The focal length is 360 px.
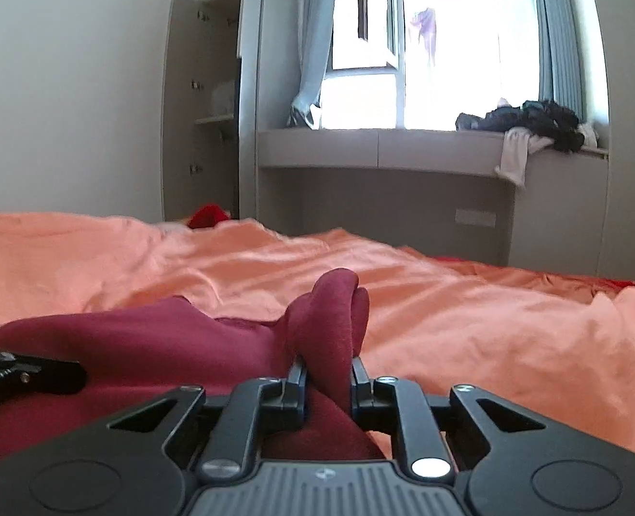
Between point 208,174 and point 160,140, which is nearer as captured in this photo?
point 160,140

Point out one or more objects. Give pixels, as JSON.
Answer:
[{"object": "bright window", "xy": [457, 39]}, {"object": "grey window bench", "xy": [394, 145]}]

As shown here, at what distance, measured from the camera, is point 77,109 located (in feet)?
4.672

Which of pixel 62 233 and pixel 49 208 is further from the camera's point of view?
pixel 49 208

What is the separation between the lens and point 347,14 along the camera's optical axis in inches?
86.22

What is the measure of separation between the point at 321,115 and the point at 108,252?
204.8cm

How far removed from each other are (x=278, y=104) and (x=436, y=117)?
3.491 ft

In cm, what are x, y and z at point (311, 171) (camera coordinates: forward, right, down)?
(242.5, -4.5, -59.6)

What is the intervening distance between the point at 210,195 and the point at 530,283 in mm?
2070

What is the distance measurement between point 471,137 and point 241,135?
3.824 feet

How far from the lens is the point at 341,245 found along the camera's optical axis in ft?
2.346

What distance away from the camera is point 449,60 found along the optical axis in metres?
2.157

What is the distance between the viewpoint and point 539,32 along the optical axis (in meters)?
1.587

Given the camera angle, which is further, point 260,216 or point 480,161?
point 260,216

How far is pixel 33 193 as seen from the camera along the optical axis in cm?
130.0

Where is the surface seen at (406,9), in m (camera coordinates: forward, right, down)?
(2.178, 0.645, -1.886)

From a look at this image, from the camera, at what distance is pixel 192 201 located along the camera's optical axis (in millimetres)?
2261

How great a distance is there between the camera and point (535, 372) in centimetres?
24.7
